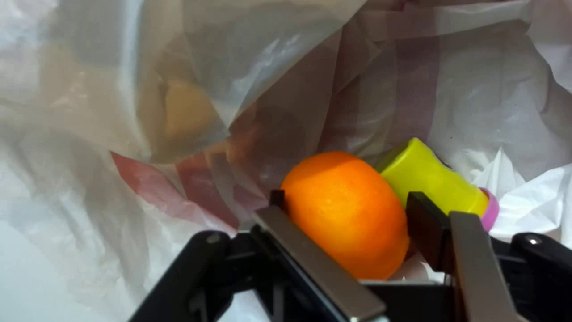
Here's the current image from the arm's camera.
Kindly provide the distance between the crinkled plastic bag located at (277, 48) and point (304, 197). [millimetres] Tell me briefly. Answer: ~66 millimeters
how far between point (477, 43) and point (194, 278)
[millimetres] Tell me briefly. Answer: 181 millimeters or so.
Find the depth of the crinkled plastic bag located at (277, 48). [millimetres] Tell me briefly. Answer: Roughly 132 millimeters.
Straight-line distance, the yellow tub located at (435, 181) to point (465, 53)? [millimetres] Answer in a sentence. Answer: They're about 74 millimeters apart.
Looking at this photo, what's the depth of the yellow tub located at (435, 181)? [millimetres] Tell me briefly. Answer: Roughly 167 millimeters.
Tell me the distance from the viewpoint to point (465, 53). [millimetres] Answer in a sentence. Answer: I'd say 180 millimeters.
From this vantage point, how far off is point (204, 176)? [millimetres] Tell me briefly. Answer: Roughly 213 millimeters from the viewpoint.
